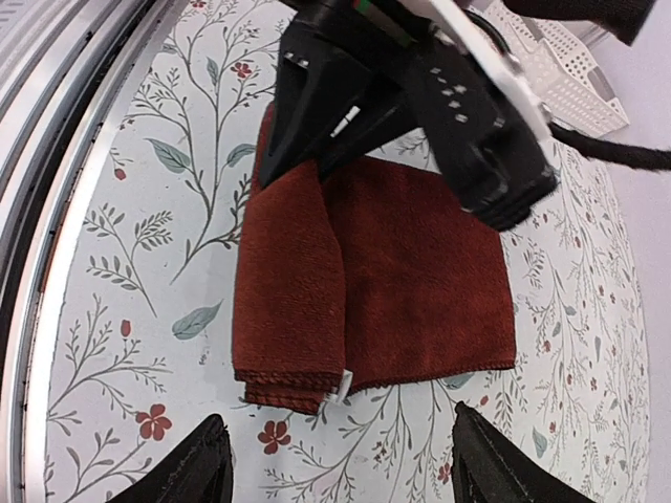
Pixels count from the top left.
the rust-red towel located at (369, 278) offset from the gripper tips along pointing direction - 119 mm
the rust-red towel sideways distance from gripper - 18 mm right
